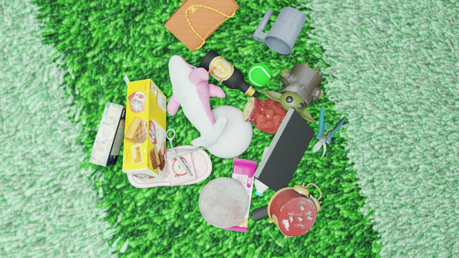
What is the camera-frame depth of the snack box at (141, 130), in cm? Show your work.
Opposite edges: (145, 79), (144, 181)
Actual span across the line of sight ~ 25.0 cm
Span in the image = sqrt((145 - 144)**2 + (181 - 79)**2) = 102 px
Focal length ~ 330 px
Distance from the camera = focal length * actual span / span in the image = 330 * 25.0 / 102 = 80.9 cm
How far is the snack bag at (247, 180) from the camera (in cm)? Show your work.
Opposite edges: (245, 159), (234, 231)
Actual span across the line of sight ~ 20.0 cm
Span in the image = sqrt((245 - 234)**2 + (231 - 159)**2) = 73 px
Distance from the camera = focal length * actual span / span in the image = 330 * 20.0 / 73 = 90.4 cm
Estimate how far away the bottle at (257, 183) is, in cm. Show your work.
Opposite edges: (263, 150), (262, 195)
Actual span across the line of sight ~ 12.3 cm
Span in the image = sqrt((263 - 262)**2 + (195 - 150)**2) = 45 px
Distance from the camera = focal length * actual span / span in the image = 330 * 12.3 / 45 = 90.2 cm
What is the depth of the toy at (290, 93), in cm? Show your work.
Opposite edges: (264, 89), (315, 122)
Actual span across the line of sight ~ 17.1 cm
Span in the image = sqrt((315 - 264)**2 + (122 - 89)**2) = 61 px
Distance from the camera = focal length * actual span / span in the image = 330 * 17.1 / 61 = 92.5 cm
